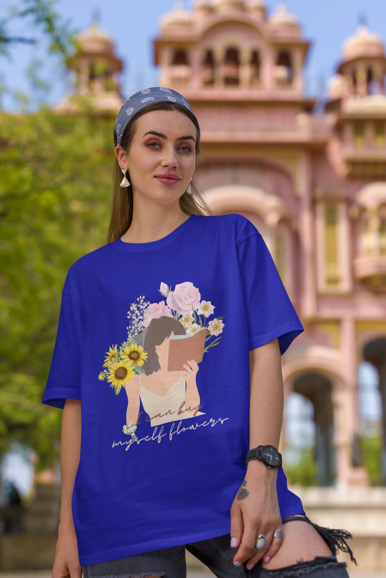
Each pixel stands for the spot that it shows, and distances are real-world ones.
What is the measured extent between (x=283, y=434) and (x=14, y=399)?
8.89m

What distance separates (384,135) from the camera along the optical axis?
21915 millimetres

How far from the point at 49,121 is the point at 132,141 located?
13.9m

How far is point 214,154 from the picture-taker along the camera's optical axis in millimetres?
21343

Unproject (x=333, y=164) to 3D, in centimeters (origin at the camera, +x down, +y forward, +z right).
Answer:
(-366, 2224, 413)

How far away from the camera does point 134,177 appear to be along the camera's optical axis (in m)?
2.04

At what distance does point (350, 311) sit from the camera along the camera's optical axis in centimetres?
2087

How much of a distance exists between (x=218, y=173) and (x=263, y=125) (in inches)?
75.2

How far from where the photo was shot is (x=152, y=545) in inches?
64.0

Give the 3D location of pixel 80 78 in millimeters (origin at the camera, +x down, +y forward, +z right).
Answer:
(-5379, 19371, -2858)

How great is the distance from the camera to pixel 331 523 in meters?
17.4

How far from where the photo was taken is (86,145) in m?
14.5

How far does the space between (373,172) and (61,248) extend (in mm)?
13513

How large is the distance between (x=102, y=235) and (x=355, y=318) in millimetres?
8938

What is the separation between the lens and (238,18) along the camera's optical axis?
73.8 ft

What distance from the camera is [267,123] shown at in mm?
21678

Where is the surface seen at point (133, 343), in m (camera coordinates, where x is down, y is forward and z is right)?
(0.13, 1.84, -0.15)

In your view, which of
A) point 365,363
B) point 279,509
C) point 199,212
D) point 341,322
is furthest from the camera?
point 365,363

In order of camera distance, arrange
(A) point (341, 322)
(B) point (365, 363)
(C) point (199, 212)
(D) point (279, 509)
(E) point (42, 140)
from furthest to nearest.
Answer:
(B) point (365, 363), (A) point (341, 322), (E) point (42, 140), (C) point (199, 212), (D) point (279, 509)

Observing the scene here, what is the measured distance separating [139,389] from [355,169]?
20.9m

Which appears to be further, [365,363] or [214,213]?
[365,363]

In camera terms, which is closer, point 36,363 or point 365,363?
point 36,363
